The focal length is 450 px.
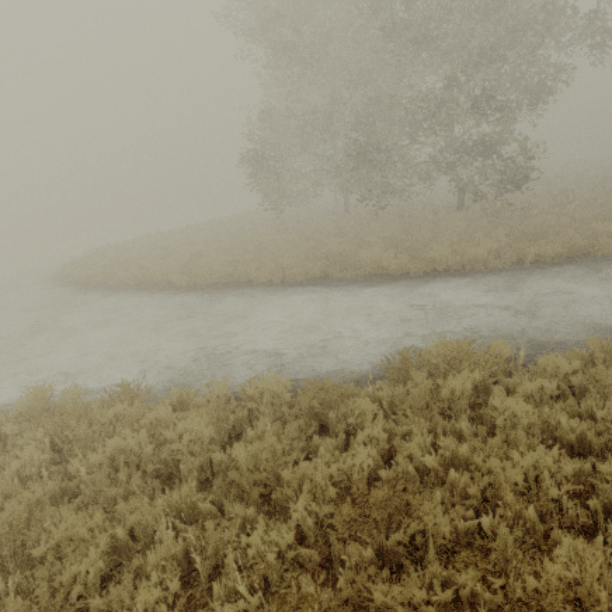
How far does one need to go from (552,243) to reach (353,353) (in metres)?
8.57

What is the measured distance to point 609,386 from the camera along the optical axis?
5363mm

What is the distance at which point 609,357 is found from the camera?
5.96 meters

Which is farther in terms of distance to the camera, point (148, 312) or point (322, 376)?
point (148, 312)

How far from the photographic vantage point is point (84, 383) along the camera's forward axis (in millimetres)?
8930

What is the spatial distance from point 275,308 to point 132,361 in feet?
13.1

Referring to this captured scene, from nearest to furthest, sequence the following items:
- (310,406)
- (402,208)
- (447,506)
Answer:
(447,506), (310,406), (402,208)

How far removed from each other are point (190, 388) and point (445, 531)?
18.1 ft

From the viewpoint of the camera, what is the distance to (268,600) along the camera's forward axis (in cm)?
373

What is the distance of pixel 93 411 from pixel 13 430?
1.30 m

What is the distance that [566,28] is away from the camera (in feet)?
55.7

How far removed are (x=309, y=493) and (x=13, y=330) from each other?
13.4 m

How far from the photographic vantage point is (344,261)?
14252mm

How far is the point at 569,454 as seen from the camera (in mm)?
4871

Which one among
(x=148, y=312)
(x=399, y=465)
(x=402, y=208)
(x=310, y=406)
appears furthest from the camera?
(x=402, y=208)

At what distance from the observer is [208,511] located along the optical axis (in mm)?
4556

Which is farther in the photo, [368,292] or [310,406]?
[368,292]

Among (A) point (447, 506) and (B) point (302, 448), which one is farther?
(B) point (302, 448)

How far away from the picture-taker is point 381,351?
27.6 ft

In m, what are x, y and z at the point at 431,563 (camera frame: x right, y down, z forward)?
(0.96, 1.96, 3.45)

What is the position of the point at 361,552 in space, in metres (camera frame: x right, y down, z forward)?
(0.45, 2.00, 3.68)

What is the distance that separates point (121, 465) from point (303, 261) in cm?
1100

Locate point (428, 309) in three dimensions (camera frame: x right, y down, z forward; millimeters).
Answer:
(2842, 77, 10359)
